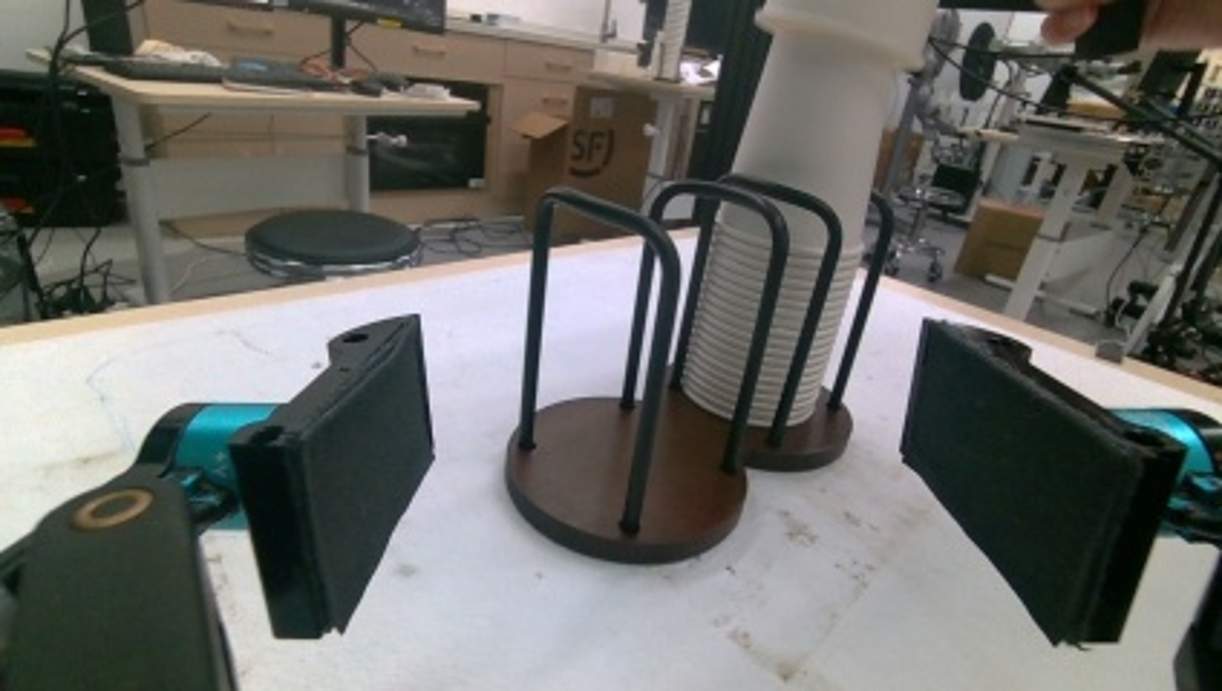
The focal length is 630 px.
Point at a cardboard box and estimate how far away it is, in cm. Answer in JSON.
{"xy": [1004, 228], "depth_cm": 343.4}
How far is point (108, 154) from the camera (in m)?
1.871
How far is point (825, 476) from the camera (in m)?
0.306
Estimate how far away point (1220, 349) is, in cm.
199.2
